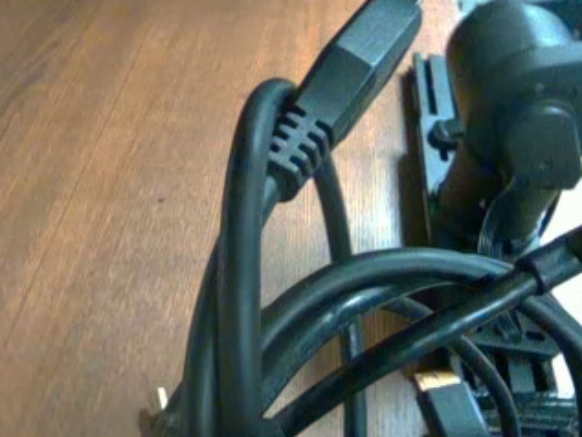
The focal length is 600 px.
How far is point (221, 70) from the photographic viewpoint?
535 mm

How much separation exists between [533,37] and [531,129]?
4.4 centimetres

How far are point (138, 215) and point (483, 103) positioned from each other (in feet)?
0.764

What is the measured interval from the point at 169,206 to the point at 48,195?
0.288 feet

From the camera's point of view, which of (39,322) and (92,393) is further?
(39,322)

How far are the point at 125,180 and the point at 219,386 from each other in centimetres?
36.4

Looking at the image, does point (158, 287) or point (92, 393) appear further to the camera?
point (158, 287)

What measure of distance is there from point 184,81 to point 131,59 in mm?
58

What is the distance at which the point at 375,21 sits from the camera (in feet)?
0.442

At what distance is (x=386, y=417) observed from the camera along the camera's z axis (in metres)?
0.335

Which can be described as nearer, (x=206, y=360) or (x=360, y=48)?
(x=206, y=360)

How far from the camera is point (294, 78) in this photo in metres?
0.539

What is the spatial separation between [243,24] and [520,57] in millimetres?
351

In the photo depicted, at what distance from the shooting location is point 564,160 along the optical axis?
32.0cm

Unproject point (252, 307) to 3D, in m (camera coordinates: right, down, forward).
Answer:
(-0.006, 0.014, 0.092)

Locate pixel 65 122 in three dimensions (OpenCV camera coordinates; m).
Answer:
(-0.182, -0.078, 0.467)

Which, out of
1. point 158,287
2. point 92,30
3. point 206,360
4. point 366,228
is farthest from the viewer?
point 92,30

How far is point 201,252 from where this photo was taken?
39.7cm

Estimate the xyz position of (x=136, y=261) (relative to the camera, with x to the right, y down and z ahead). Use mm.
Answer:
(-102, 28, 384)

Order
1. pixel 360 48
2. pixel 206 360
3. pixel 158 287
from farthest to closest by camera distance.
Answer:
pixel 158 287
pixel 360 48
pixel 206 360

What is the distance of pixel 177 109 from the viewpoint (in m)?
0.493

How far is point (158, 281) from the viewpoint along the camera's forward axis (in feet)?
1.234

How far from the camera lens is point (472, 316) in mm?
138
